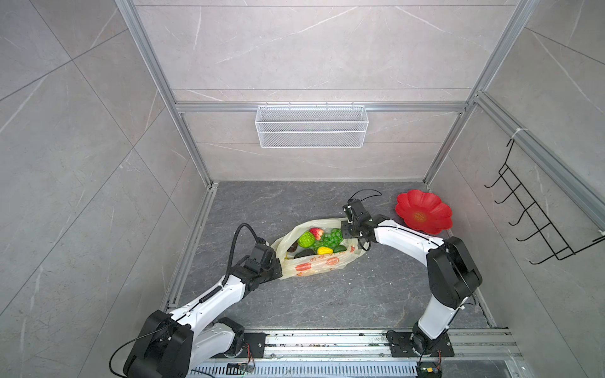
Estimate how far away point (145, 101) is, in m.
0.815
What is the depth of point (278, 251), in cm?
87.3
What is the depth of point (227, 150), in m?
1.112
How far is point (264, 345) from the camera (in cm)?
75.2
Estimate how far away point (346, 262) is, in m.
0.885
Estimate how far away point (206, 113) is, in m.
0.978
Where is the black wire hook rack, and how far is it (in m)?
(508, 174), 0.774 m
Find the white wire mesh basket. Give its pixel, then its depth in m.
(278, 129), 0.902 m
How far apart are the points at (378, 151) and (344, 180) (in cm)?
23.2
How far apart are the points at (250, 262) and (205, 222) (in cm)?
50.3
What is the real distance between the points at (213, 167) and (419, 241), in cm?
104.0
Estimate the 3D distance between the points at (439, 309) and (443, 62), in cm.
83.0
